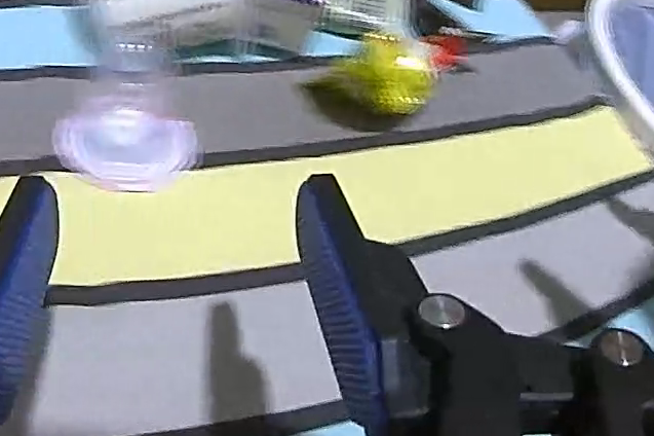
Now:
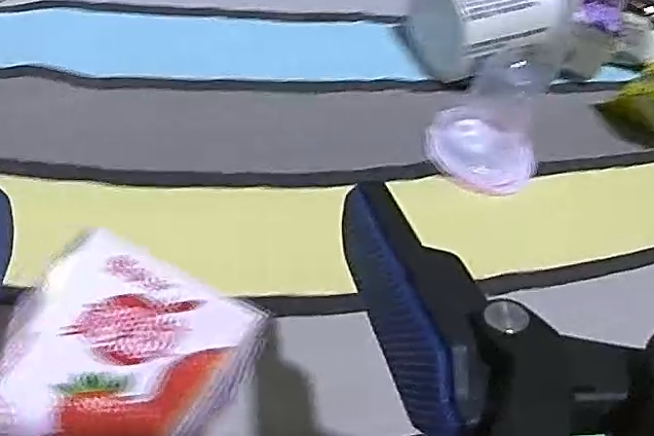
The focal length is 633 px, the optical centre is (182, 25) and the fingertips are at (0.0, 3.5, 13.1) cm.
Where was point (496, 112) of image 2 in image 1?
[161, 98]
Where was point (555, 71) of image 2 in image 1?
[253, 48]
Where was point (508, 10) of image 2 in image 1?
out of view
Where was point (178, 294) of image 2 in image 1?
out of view
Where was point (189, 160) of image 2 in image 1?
out of view
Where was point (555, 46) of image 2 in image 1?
[239, 22]
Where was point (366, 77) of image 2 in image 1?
[24, 65]
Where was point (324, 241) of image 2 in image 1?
out of view
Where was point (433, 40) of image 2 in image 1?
[98, 22]
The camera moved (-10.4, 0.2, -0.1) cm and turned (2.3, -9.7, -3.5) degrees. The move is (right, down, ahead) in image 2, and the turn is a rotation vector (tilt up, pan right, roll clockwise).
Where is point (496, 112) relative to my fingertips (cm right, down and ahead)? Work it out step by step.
Match in image 1: (161, 98)
Lens distortion: too large to triangulate
Depth: about 24.3 cm
Right of the camera: about 13.3 cm
Down from the camera: about 3.7 cm
Offset = (right, down, depth) - fingertips = (13.3, 3.7, 24.3) - (0.0, 3.5, 13.1) = (13.3, 0.2, 11.2) cm
Between the fingers? no
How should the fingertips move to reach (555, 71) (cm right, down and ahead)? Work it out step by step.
Match in image 1: (253, 48)
Lens distortion: too large to triangulate
Depth: about 26.6 cm
Right of the camera: about 18.0 cm
Down from the camera: about 2.2 cm
Offset = (right, down, depth) - fingertips = (18.0, 2.2, 26.6) - (0.0, 3.5, 13.1) = (18.0, -1.3, 13.5) cm
Between the fingers? no
